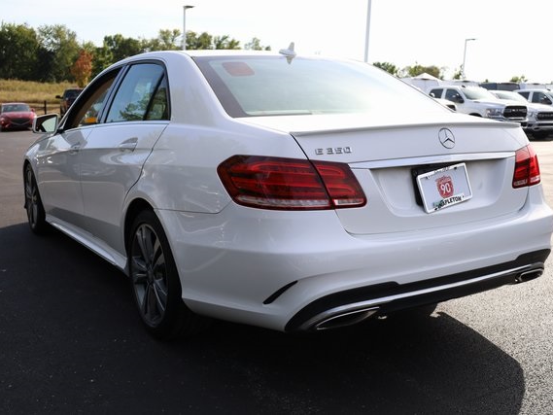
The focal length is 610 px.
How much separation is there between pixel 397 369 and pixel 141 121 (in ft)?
6.79

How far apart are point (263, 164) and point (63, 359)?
1.57 m

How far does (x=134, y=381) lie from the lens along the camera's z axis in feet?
9.69

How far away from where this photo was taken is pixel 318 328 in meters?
2.59

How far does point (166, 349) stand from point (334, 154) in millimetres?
1507

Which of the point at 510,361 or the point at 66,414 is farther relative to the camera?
the point at 510,361

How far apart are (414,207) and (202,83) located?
4.26 ft

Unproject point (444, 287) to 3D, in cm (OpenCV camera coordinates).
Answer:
(76, 36, 276)

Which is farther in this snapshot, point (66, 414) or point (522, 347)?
point (522, 347)

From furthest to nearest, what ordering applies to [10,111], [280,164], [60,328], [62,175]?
1. [10,111]
2. [62,175]
3. [60,328]
4. [280,164]

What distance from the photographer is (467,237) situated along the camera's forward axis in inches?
110

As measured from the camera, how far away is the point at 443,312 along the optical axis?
3880mm

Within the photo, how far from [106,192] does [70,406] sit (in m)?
1.59

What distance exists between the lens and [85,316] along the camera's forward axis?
12.5 feet

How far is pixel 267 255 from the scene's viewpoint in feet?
8.39

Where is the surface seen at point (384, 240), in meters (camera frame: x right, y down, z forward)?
(0.47, 0.14, 2.65)

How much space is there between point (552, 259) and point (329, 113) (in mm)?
2977

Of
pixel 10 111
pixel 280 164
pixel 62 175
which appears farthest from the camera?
pixel 10 111

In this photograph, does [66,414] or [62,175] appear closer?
[66,414]

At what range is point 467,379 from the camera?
2947 mm

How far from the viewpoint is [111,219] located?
12.9 ft

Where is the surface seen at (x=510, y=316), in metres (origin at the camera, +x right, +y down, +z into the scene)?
(1.47, 0.68, 3.80)

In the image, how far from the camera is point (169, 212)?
3.08 meters
